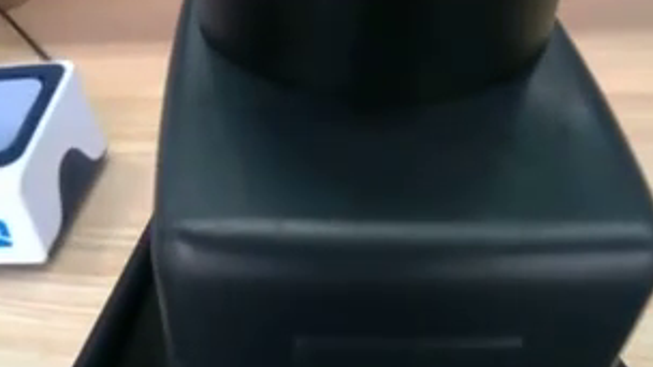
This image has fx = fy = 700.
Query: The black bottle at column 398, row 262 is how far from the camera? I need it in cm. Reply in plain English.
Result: From the viewpoint of this photo, the black bottle at column 398, row 262 is 5.0 centimeters away.
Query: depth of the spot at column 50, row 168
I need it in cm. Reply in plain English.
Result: The camera sees the spot at column 50, row 168 at a depth of 36.8 centimeters.
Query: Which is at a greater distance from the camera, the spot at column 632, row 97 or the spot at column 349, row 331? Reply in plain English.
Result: Of the spot at column 632, row 97 and the spot at column 349, row 331, the more remote from the camera is the spot at column 632, row 97.
